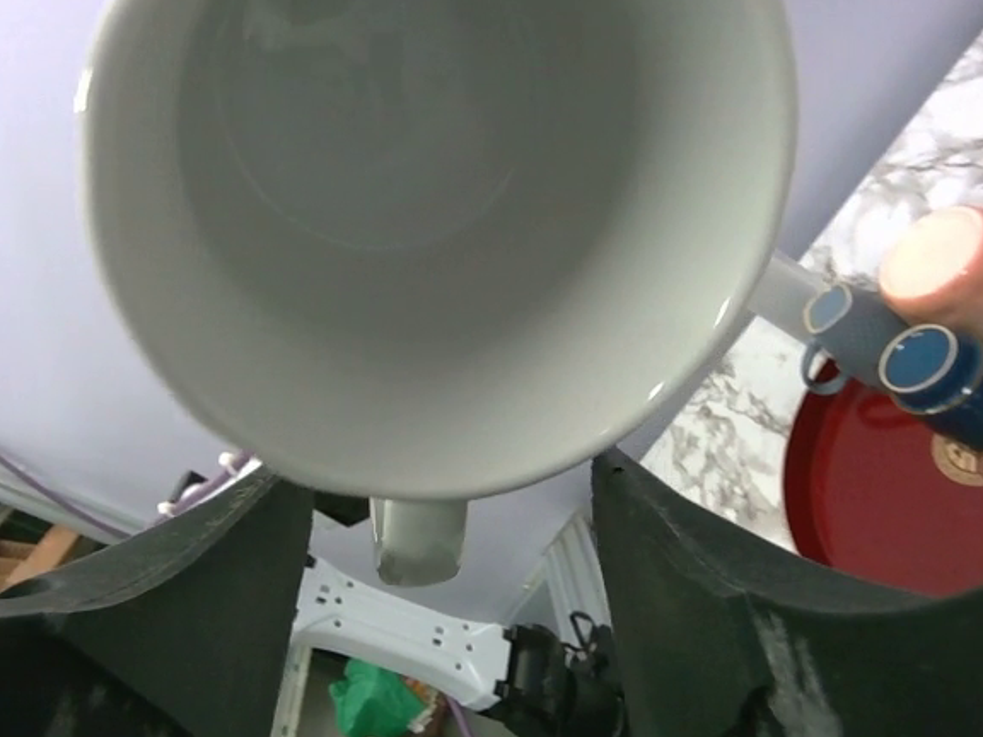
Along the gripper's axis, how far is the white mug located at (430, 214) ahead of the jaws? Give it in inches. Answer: 1.6 inches along the approach axis.
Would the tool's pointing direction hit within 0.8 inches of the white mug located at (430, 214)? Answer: No
